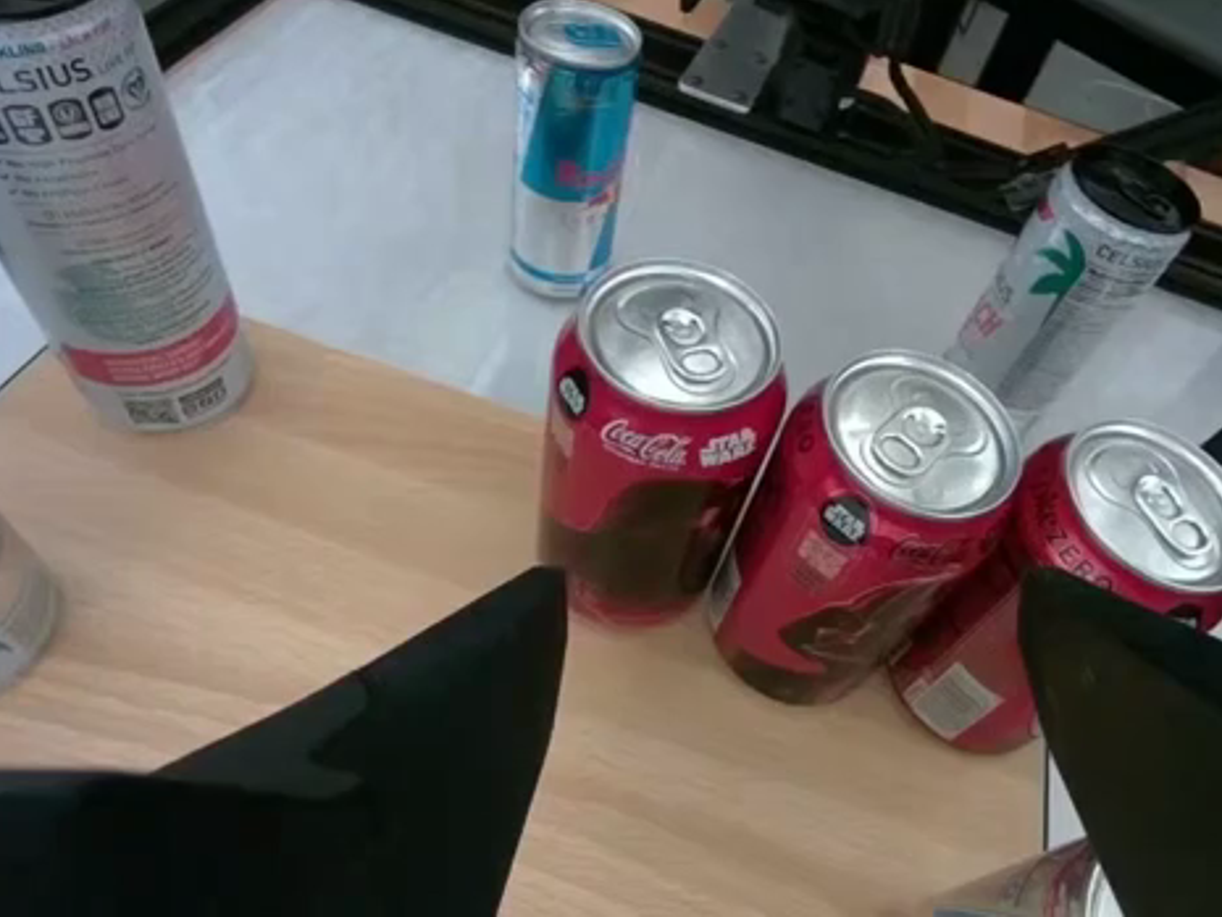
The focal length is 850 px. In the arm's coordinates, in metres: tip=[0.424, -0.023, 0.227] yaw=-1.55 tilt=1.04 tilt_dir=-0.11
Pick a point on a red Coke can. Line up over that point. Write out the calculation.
Red Coke can: pixel (668, 392)
Going straight down, the gripper lands at: (605, 897)
Offset right in the image ≈ -0.006 m, ignoring height (the point only appears right of the landing spot because of the viewpoint)
Offset up in the image ≈ 0.090 m
Image right, in the arm's axes = (cos(yaw), sin(yaw)) = (cos(-1.55), sin(-1.55)) = (0.021, -1.000)
Image up, in the arm's axes = (-sin(yaw), cos(yaw)) = (1.000, 0.021)
Move = offset right × image right + offset up × image up = -0.006 × (0.021, -1.000) + 0.090 × (1.000, 0.021) = (0.090, 0.008) m
Goal = tip + move = (0.424, -0.023) + (0.090, 0.008) = (0.514, -0.015) m
Distance to move = √(0.090² + 0.008²) = 0.090 m
Already lined up (within 0.02 m)? 0.090 ≥ 0.02, so no
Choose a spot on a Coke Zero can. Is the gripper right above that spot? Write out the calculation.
Coke Zero can: pixel (1131, 518)
Going straight down, the gripper lands at: (605, 897)
Offset right in the image ≈ 0.114 m
Offset up in the image ≈ 0.070 m
Image right, in the arm's axes = (cos(yaw), sin(yaw)) = (cos(-1.55), sin(-1.55)) = (0.021, -1.000)
Image up, in the arm's axes = (-sin(yaw), cos(yaw)) = (1.000, 0.021)
Move = offset right × image right + offset up × image up = 0.114 × (0.021, -1.000) + 0.070 × (1.000, 0.021) = (0.072, -0.113) m
Goal = tip + move = (0.424, -0.023) + (0.072, -0.113) = (0.496, -0.136) m
Distance to move = √(0.072² + (-0.113)²) = 0.134 m
Lined up (within 0.02 m)? 0.134 ≥ 0.02, so no
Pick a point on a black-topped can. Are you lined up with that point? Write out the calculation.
Black-topped can: pixel (1107, 232)
Going straight down, the gripper lands at: (605, 897)
Offset right in the image ≈ 0.164 m
Offset up in the image ≈ 0.220 m
Image right, in the arm's axes = (cos(yaw), sin(yaw)) = (cos(-1.55), sin(-1.55)) = (0.021, -1.000)
Image up, in the arm's axes = (-sin(yaw), cos(yaw)) = (1.000, 0.021)
Move = offset right × image right + offset up × image up = 0.164 × (0.021, -1.000) + 0.220 × (1.000, 0.021) = (0.223, -0.159) m
Goal = tip + move = (0.424, -0.023) + (0.223, -0.159) = (0.647, -0.182) m
Distance to move = √(0.223² + (-0.159)²) = 0.274 m
Lined up (within 0.02 m)? 0.274 ≥ 0.02, so no
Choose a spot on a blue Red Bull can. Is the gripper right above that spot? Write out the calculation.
Blue Red Bull can: pixel (582, 40)
Going straight down, the gripper lands at: (605, 897)
Offset right in the image ≈ -0.047 m
Offset up in the image ≈ 0.304 m
Image right, in the arm's axes = (cos(yaw), sin(yaw)) = (cos(-1.55), sin(-1.55)) = (0.021, -1.000)
Image up, in the arm's axes = (-sin(yaw), cos(yaw)) = (1.000, 0.021)
Move = offset right × image right + offset up × image up = -0.047 × (0.021, -1.000) + 0.304 × (1.000, 0.021) = (0.303, 0.053) m
Goal = tip + move = (0.424, -0.023) + (0.303, 0.053) = (0.727, 0.030) m
Distance to move = √(0.303² + 0.053²) = 0.308 m
Lined up (within 0.02 m)? 0.308 ≥ 0.02, so no
